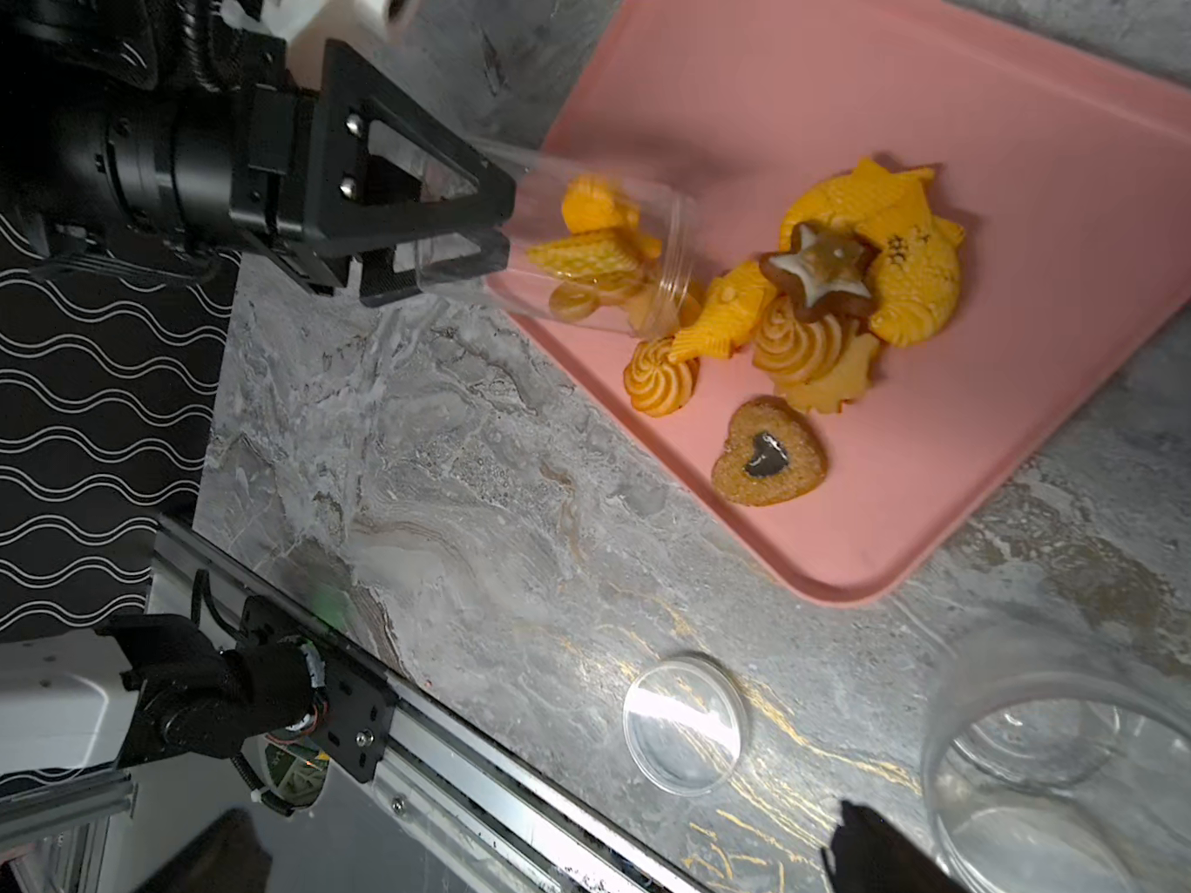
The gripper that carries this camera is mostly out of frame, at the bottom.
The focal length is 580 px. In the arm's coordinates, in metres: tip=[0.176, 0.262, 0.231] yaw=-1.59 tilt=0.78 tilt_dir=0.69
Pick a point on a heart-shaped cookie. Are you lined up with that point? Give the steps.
Heart-shaped cookie: at (773, 463)
Going straight down, the gripper lands at: (807, 666)
Gap right in the image ≈ -0.010 m
Gap up in the image ≈ 0.091 m
Image right, in the arm's axes = (cos(yaw), sin(yaw)) = (cos(-1.59), sin(-1.59)) = (-0.019, -1.000)
Image up, in the arm's axes = (-sin(yaw), cos(yaw)) = (1.000, -0.019)
Move = gap right × image right + gap up × image up = -0.010 × (-0.019, -1.000) + 0.091 × (1.000, -0.019) = (0.091, 0.008) m
Goal = tip + move = (0.176, 0.262) + (0.091, 0.008) = (0.267, 0.270) m
Distance to move = √(0.091² + 0.008²) = 0.091 m
Lined up (within 0.02 m)? 0.091 ≥ 0.02, so no
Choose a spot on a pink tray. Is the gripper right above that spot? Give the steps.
Pink tray: at (1104, 183)
Going straight down, the gripper lands at: (807, 666)
Gap right in the image ≈ 0.116 m
Gap up in the image ≈ 0.183 m
Image right, in the arm's axes = (cos(yaw), sin(yaw)) = (cos(-1.59), sin(-1.59)) = (-0.019, -1.000)
Image up, in the arm's axes = (-sin(yaw), cos(yaw)) = (1.000, -0.019)
Move = gap right × image right + gap up × image up = 0.116 × (-0.019, -1.000) + 0.183 × (1.000, -0.019) = (0.181, -0.119) m
Goal = tip + move = (0.176, 0.262) + (0.181, -0.119) = (0.357, 0.143) m
Distance to move = √(0.181² + (-0.119)²) = 0.217 m
Lined up (within 0.02 m)? 0.217 ≥ 0.02, so no
